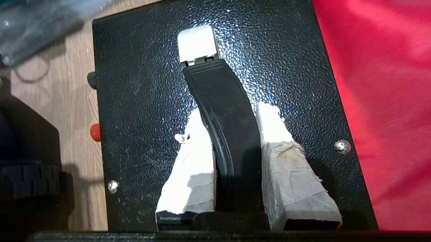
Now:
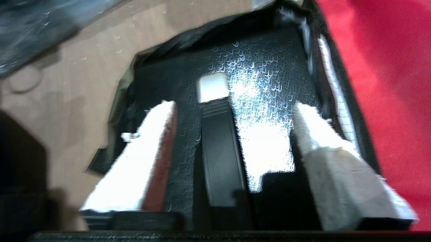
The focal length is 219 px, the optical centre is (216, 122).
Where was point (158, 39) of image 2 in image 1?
hidden
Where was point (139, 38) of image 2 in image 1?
hidden
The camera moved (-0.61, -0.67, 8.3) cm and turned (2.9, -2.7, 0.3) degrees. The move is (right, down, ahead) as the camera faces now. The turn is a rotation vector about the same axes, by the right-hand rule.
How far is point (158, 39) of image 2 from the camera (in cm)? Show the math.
Match in image 1: hidden, so can't triangulate
Depth by eye ≈ 42.1 cm
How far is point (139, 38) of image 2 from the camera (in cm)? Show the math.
Match in image 1: hidden, so can't triangulate
Depth by eye ≈ 43.3 cm
